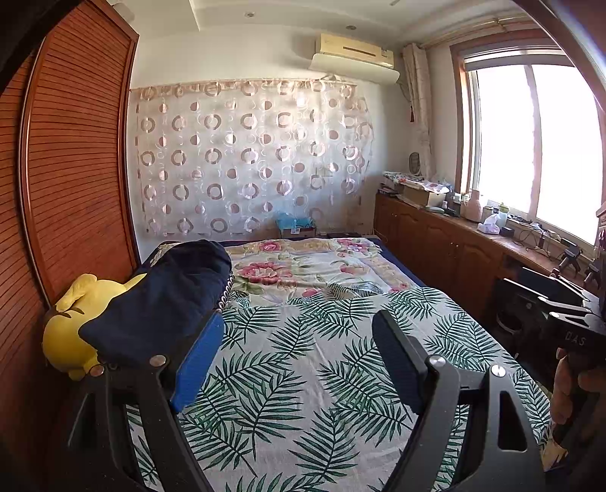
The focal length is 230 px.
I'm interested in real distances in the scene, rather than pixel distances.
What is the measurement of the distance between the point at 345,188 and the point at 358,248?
88.5 cm

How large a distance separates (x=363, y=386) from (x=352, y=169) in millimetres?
2092

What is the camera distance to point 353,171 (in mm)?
2088

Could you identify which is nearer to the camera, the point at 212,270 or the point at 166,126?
the point at 212,270

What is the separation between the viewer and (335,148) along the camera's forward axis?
198.0 cm

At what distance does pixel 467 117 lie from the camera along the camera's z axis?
51.68 inches

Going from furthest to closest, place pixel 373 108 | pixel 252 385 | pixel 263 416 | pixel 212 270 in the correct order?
pixel 373 108 → pixel 212 270 → pixel 252 385 → pixel 263 416

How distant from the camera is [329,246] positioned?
1.493 m

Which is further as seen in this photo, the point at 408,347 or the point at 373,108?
the point at 373,108

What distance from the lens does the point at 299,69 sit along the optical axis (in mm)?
1639

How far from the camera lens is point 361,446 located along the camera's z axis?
0.649ft

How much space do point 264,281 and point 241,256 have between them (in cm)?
35.0

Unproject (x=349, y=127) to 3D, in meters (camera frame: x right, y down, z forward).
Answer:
(0.484, -1.186, 1.927)

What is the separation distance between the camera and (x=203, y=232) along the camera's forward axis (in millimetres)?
2014

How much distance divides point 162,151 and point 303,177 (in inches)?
51.41

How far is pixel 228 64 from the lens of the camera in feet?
4.923

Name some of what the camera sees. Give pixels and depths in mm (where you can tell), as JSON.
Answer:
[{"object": "slatted wooden wardrobe", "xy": [75, 170]}, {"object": "floral blanket", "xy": [303, 265], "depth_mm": 1261}, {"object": "palm-leaf sheet", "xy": [303, 378], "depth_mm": 302}, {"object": "yellow plush toy", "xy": [72, 325]}, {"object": "dark navy garment", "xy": [163, 295], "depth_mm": 288}]

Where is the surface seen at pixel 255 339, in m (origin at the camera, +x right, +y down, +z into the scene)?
(-0.072, 0.145, 0.375)
